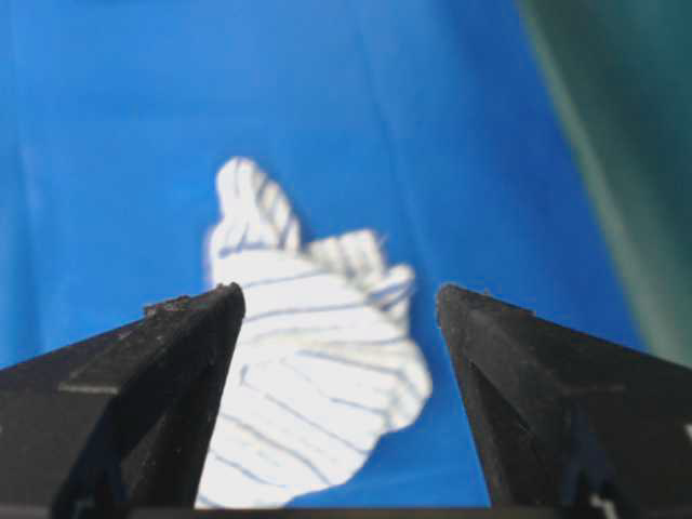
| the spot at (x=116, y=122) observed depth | 545 millimeters |
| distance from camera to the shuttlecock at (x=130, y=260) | not found |
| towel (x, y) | (x=315, y=368) |
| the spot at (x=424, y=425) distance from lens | 494 millimeters |
